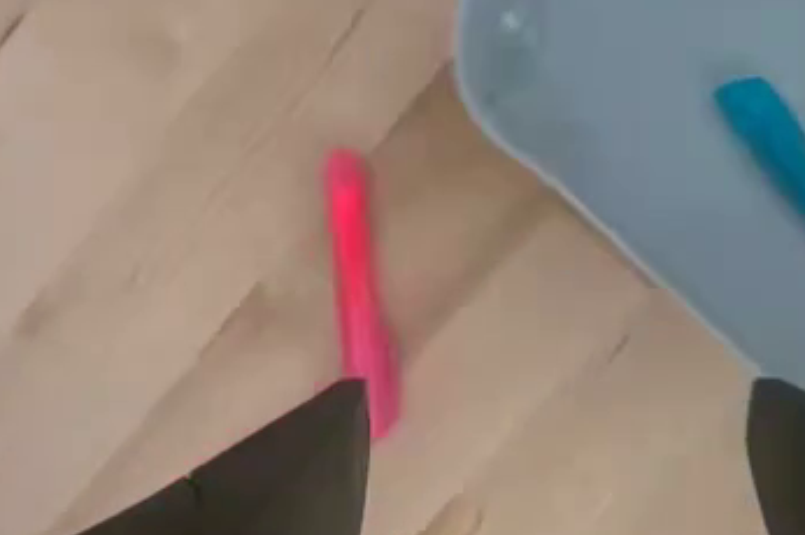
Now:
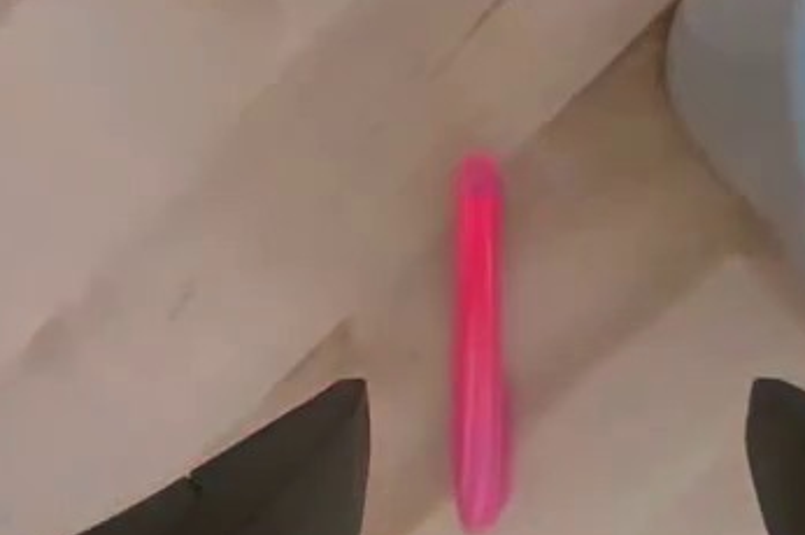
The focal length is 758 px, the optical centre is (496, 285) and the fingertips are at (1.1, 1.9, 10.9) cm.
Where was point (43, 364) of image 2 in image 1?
[30, 334]
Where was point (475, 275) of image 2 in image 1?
[351, 246]
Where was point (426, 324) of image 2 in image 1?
[318, 283]
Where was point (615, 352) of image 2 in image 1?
[468, 297]
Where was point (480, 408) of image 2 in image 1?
[363, 350]
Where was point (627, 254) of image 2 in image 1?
[466, 221]
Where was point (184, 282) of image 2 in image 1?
[132, 263]
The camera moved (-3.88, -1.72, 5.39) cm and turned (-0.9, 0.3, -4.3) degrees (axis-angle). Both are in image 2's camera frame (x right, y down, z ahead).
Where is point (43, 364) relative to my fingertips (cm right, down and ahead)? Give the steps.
Same point in image 1: (30, 334)
Lens distortion: small
Corrected for the turn = (30, 334) rotated by (0.9, -0.3, 4.3) degrees = (23, 287)
Disparity in y = 287 - 364 = -77 px
Pixels from centre = 287 - 285 = 2 px
Depth = (focal length * move down - pixels from centre * move ahead) / disparity = (758 * (-1.72) - 2 * 5.39) / (-77) = (-1303.76 - 10.78) / (-77) = -1314.54 / (-77) = 17.1 cm
Right of the camera = (x - centre x) * depth / focal length = (43 - 496) * 17.1 / 758 = -10.2 cm
Down from the camera = (y - centre y) * depth / focal length = (364 - 285) * 17.1 / 758 = 1.8 cm
From the fingertips = (right, down, depth) - fingertips = (-10.2, 1.8, 17.1) - (1.1, 1.9, 10.9) = (-11.3, -0.1, 6.2) cm
Between the fingers? no
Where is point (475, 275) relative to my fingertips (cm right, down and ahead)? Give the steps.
Same point in image 1: (351, 246)
Lens distortion: small
Corrected for the turn = (351, 246) rotated by (0.9, -0.3, 4.3) degrees = (351, 223)
Disparity in x = 351 - 475 = -124 px
Pixels from centre = 351 - 496 = -145 px
Depth = (focal length * move right - pixels from centre * move ahead) / disparity = (758 * (-3.88) - (-145) * 5.39) / (-124) = (-2941.04 - (-781.55)) / (-124) = -2159.49 / (-124) = 17.4 cm
Right of the camera = (x - centre x) * depth / focal length = (475 - 496) * 17.4 / 758 = -0.5 cm
Down from the camera = (y - centre y) * depth / focal length = (275 - 285) * 17.4 / 758 = -0.2 cm
From the fingertips = (right, down, depth) - fingertips = (-0.5, -0.2, 17.4) - (1.1, 1.9, 10.9) = (-1.6, -2.1, 6.5) cm
Between the fingers? no
